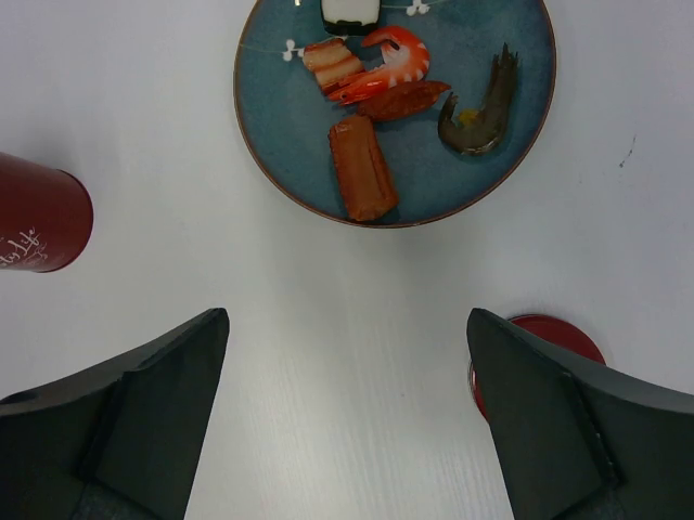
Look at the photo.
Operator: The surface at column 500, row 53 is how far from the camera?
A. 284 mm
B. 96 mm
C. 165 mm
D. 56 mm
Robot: A
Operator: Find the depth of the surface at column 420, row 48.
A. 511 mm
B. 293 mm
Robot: B
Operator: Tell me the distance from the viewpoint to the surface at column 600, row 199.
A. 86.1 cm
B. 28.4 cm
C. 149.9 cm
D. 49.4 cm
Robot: B
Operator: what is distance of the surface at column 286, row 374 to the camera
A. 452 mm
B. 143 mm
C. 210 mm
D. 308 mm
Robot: D
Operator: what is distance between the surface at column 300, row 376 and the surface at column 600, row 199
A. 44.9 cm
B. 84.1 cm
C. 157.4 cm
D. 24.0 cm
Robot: D
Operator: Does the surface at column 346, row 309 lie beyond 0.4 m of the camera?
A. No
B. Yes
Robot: A
